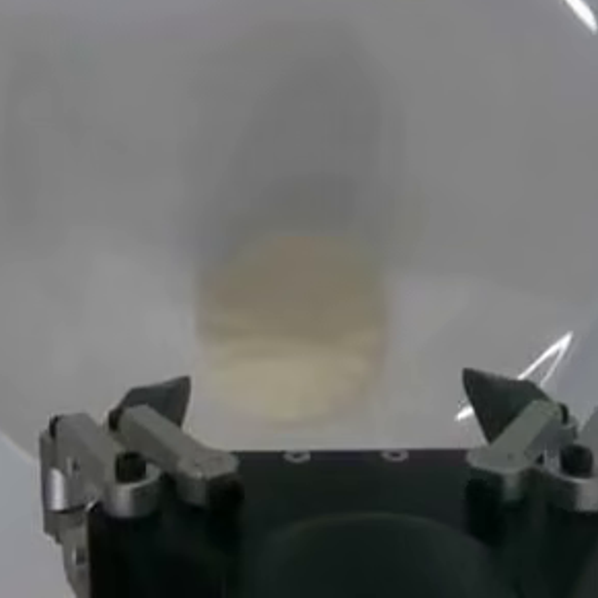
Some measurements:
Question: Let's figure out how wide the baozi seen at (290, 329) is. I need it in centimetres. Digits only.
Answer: 8.4

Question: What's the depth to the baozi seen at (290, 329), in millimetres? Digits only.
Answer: 297

